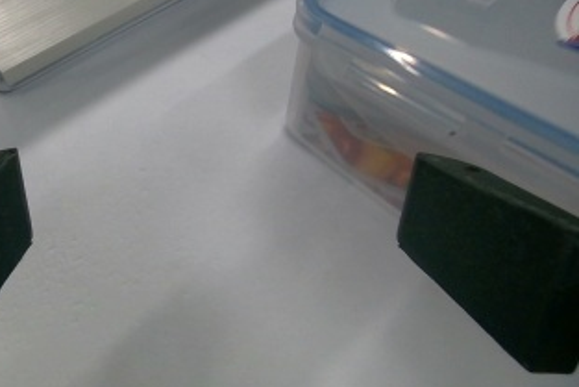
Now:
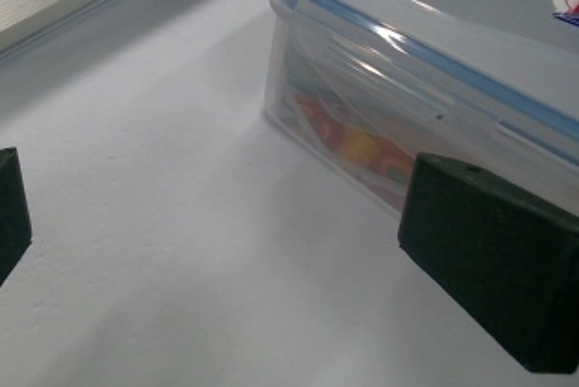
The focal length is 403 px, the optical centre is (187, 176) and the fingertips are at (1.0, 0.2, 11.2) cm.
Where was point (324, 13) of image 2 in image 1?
[344, 39]
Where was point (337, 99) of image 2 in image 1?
[356, 116]
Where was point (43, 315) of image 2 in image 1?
[82, 313]
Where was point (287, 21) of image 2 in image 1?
[310, 45]
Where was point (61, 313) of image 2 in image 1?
[98, 312]
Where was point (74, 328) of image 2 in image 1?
[110, 326]
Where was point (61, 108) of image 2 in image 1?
[95, 122]
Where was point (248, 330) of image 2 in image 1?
[270, 331]
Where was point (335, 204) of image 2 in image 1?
[354, 215]
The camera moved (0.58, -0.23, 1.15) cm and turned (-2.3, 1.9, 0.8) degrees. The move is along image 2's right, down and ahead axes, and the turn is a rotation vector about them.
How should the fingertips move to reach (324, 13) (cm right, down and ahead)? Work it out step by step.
Match in image 1: (344, 39)
Lens distortion: small
With the camera's turn undone = (344, 39) rotated by (2.3, -1.9, -0.8) degrees = (329, 20)
Disparity in y = 20 - 13 = 7 px, too small to triangulate
Depth by eye ≈ 13.2 cm
Right of the camera = (x - centre x) · depth / focal length = (324 - 187) · 13.2 / 403 = 4.5 cm
Down from the camera = (y - centre y) · depth / focal length = (13 - 176) · 13.2 / 403 = -5.3 cm
Offset = (right, down, depth) - fingertips = (4.5, -5.3, 13.2) - (1.0, 0.2, 11.2) = (3.5, -5.5, 2.0) cm
Between the fingers? no
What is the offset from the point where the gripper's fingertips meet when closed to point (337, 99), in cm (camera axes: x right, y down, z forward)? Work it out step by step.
Match in image 1: (356, 116)
Lens distortion: small
With the camera's turn undone = (356, 116) rotated by (2.3, -1.9, -0.8) degrees = (341, 98)
Disparity in x = 341 - 337 = 4 px, too small to triangulate
Depth by eye ≈ 15.4 cm
Right of the camera = (x - centre x) · depth / focal length = (337 - 187) · 15.4 / 403 = 5.7 cm
Down from the camera = (y - centre y) · depth / focal length = (99 - 176) · 15.4 / 403 = -2.9 cm
Offset = (right, down, depth) - fingertips = (5.7, -2.9, 15.4) - (1.0, 0.2, 11.2) = (4.7, -3.1, 4.2) cm
Between the fingers? no
